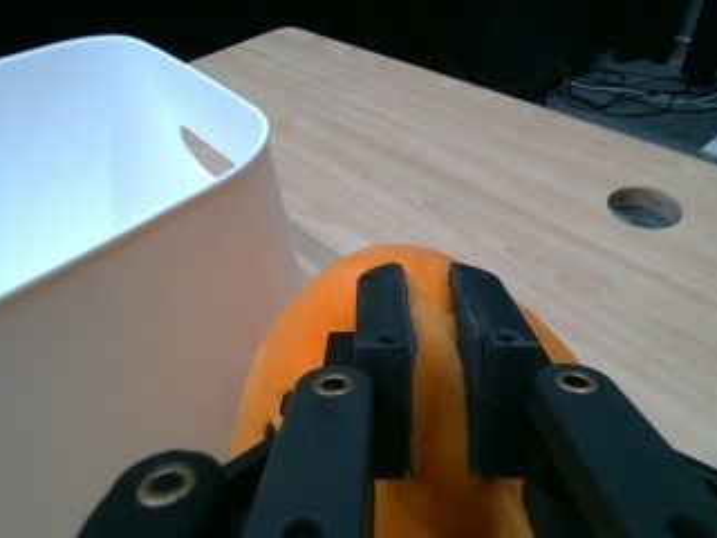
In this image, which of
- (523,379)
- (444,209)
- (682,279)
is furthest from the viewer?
(444,209)

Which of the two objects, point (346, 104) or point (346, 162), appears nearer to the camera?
point (346, 162)

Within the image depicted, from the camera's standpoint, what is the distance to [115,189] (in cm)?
29.6

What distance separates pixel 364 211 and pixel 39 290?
0.264m

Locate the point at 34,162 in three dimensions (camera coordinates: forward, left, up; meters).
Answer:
(0.267, 0.172, 0.057)

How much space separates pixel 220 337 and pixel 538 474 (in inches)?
5.18

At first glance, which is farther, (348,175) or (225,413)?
(348,175)

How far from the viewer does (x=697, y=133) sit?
1494 millimetres

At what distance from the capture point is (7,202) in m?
0.269

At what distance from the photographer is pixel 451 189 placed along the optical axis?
1.242ft

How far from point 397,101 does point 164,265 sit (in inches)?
15.50

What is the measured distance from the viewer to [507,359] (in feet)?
0.244

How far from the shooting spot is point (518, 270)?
12.25 inches

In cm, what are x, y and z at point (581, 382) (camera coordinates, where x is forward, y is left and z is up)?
(6.8, -3.2, -1.6)

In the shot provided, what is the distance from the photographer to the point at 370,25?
62.29 inches

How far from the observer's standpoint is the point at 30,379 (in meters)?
0.136

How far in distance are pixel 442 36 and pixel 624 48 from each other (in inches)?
32.55
